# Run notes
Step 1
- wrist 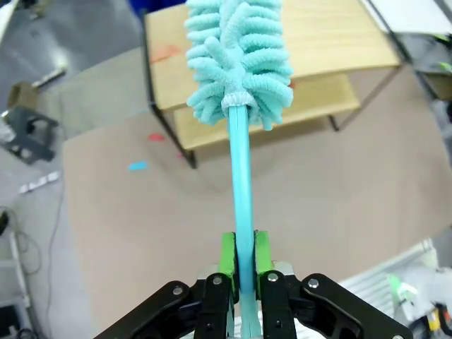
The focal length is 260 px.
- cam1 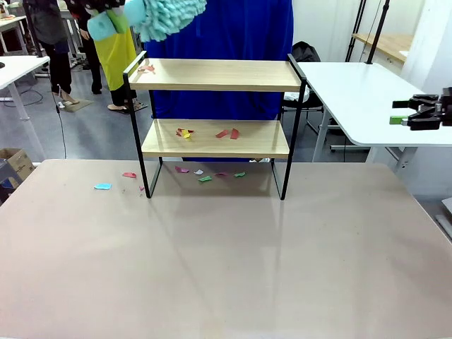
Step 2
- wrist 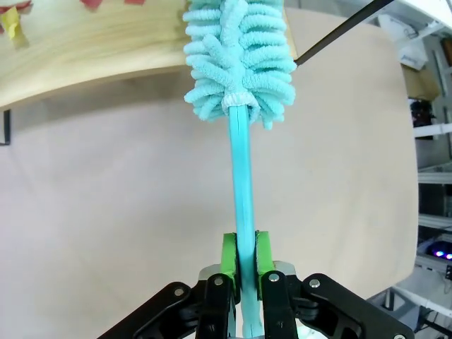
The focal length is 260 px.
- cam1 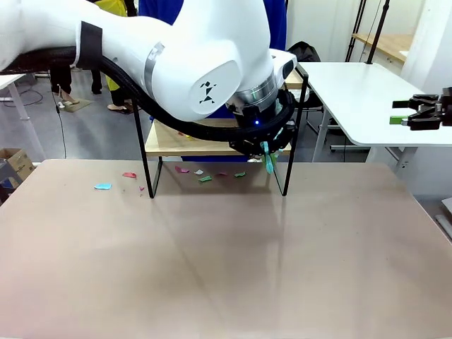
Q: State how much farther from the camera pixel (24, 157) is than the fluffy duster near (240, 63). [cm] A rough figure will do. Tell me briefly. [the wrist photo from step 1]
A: 142 centimetres behind.
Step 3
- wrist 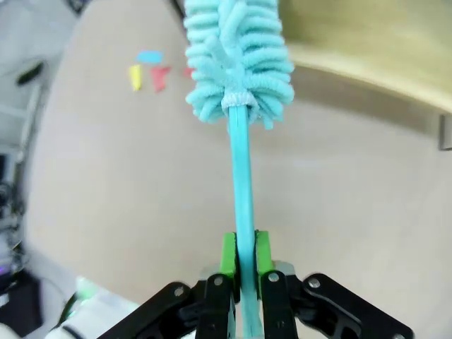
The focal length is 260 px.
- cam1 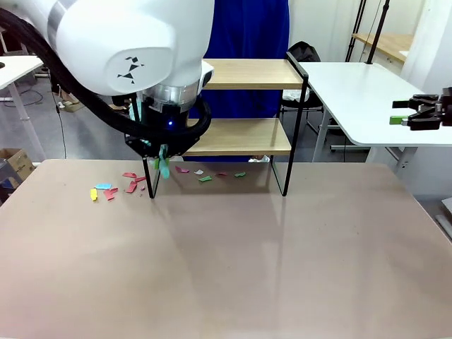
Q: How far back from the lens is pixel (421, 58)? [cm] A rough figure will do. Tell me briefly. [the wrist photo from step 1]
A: Maybe 168 centimetres.
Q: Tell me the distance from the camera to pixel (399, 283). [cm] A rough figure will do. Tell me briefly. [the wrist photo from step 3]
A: Around 36 centimetres.
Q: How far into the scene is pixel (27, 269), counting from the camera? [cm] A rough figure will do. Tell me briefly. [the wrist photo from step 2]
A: Maybe 31 centimetres.
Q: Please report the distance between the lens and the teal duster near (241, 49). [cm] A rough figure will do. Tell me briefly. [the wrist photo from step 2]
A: Approximately 13 centimetres.
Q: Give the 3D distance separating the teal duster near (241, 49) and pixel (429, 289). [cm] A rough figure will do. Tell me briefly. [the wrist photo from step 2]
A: Around 302 centimetres.
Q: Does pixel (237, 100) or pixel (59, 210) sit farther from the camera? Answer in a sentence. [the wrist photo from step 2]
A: The more distant is pixel (59, 210).
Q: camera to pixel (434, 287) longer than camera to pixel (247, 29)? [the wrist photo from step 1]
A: Yes.
